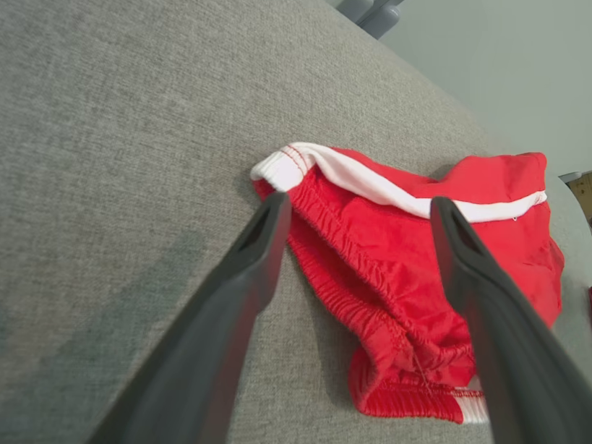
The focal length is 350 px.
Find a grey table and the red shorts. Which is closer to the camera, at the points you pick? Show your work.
Grey table: at (67, 118), depth ≈ 11.3 cm
Red shorts: at (392, 257), depth ≈ 17.3 cm
Comparison: 11.3 < 17.3
Answer: grey table
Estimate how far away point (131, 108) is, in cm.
12.8
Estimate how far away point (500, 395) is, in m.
0.063
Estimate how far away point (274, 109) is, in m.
0.174
